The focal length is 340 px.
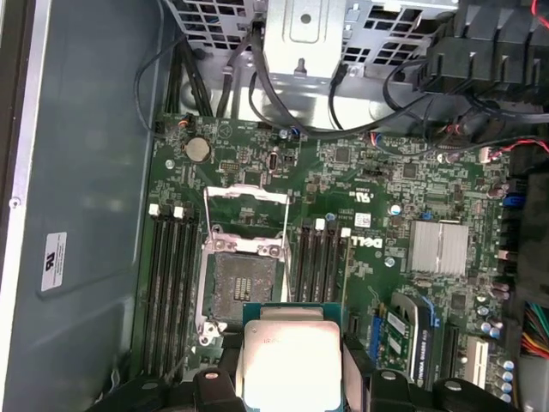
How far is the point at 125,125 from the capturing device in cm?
24.1

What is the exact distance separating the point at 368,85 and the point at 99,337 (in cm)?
29.9

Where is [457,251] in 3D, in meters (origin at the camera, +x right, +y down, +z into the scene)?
(0.151, 0.034, 0.275)

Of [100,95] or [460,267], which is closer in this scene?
[100,95]

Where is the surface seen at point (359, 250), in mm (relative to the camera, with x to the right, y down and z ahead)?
(74, 34, 288)

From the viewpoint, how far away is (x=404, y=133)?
0.30m

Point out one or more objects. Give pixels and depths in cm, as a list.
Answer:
- open silver-framed processor socket (244, 275): 28.6 cm

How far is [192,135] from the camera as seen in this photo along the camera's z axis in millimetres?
292

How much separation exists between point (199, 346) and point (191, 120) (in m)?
0.19

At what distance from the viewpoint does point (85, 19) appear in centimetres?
17.3

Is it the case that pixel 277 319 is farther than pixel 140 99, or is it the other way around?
pixel 140 99

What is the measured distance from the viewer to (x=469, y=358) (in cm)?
27.5

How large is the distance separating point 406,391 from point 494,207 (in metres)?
0.25

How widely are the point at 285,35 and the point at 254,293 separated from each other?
19.6 cm

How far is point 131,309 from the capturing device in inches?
11.33

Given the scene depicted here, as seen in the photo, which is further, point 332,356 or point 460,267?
point 460,267

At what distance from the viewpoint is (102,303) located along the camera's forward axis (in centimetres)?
24.0

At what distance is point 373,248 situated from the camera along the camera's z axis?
0.29 meters
